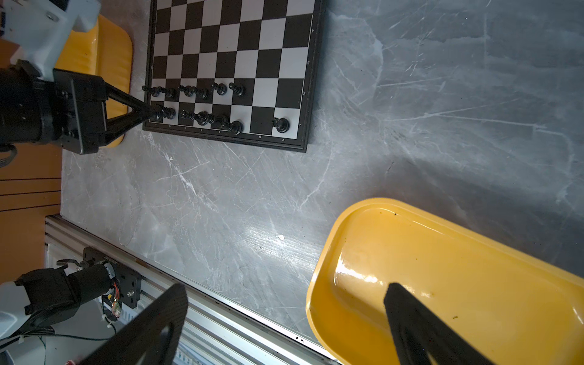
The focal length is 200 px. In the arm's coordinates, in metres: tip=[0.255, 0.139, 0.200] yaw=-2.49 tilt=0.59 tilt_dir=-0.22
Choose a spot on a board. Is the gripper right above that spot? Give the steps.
Board: at (233, 47)
Going straight down, the gripper lands at: (331, 227)
Gap right in the image ≈ -0.148 m
Gap up in the image ≈ 0.221 m
Image right, in the arm's axes = (cos(yaw), sin(yaw)) = (cos(-2.49), sin(-2.49)) = (-0.795, -0.606)
Image up, in the arm's axes = (-sin(yaw), cos(yaw)) = (0.606, -0.795)
Move = gap right × image right + gap up × image up = -0.148 × (-0.795, -0.606) + 0.221 × (0.606, -0.795) = (0.252, -0.086) m
Goal = tip + move = (0.255, 0.139) + (0.252, -0.086) = (0.507, 0.053) m
Distance to move = √(0.252² + (-0.086)²) = 0.266 m
Lined up (within 0.02 m)? 0.266 ≥ 0.02, so no
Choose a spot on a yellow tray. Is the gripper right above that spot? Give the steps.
Yellow tray: at (474, 252)
Going straight down, the gripper lands at: (331, 227)
Gap right in the image ≈ 0.137 m
Gap up in the image ≈ -0.027 m
Image right, in the arm's axes = (cos(yaw), sin(yaw)) = (cos(-2.49), sin(-2.49)) = (-0.795, -0.606)
Image up, in the arm's axes = (-sin(yaw), cos(yaw)) = (0.606, -0.795)
Move = gap right × image right + gap up × image up = 0.137 × (-0.795, -0.606) + (-0.027) × (0.606, -0.795) = (-0.125, -0.062) m
Goal = tip + move = (0.255, 0.139) + (-0.125, -0.062) = (0.130, 0.077) m
Distance to move = √((-0.125)² + (-0.062)²) = 0.140 m
Lined up (within 0.02 m)? 0.140 ≥ 0.02, so no
